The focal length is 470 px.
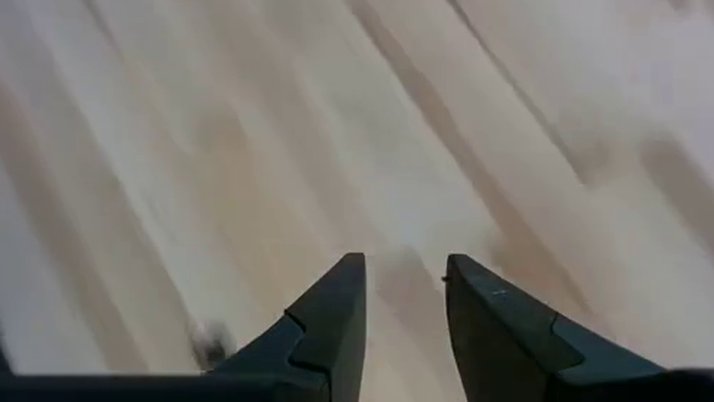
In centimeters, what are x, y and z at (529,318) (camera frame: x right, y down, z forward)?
(2.8, 1.9, 7.4)

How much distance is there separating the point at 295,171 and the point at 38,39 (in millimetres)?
214

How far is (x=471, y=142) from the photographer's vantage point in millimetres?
233

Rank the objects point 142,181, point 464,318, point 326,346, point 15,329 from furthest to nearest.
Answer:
point 15,329 → point 142,181 → point 464,318 → point 326,346

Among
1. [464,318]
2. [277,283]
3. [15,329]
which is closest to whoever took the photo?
[464,318]

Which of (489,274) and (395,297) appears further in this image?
(395,297)

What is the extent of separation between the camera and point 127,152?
29.7cm

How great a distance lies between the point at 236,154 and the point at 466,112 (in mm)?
132

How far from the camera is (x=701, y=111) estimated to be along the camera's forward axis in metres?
0.20

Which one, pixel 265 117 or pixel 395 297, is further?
pixel 265 117

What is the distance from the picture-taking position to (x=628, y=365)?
0.06 m

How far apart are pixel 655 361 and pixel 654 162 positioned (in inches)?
3.54

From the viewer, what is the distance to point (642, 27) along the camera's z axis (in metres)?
0.21

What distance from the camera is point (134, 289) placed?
0.955 ft

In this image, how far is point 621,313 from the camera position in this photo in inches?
8.25

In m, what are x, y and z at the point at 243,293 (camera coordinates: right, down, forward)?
(-0.064, 0.053, 0.268)

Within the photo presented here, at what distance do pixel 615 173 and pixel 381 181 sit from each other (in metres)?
0.11

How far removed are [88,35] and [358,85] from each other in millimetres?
191

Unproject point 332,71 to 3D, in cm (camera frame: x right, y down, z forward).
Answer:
(-1.3, -7.1, 25.8)

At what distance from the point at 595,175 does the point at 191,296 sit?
9.02 inches

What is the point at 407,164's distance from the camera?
24.3 cm

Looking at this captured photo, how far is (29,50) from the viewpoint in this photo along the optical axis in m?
0.33
